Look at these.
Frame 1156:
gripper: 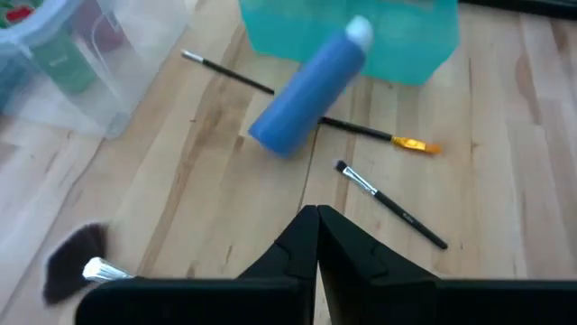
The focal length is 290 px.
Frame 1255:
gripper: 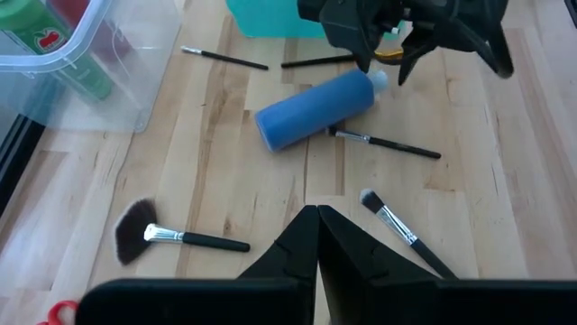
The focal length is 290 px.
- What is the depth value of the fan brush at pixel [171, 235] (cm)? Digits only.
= 31.4
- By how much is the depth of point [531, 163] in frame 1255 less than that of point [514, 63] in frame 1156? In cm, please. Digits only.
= 7.2
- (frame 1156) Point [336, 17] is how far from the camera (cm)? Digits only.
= 42.5
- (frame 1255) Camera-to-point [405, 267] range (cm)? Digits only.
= 6.2
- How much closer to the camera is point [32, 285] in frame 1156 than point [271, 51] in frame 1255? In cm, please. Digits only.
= 17.1
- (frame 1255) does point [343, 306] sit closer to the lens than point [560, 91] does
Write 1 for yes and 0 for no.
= 1
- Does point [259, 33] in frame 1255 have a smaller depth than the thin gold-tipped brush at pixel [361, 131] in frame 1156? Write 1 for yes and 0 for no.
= 0
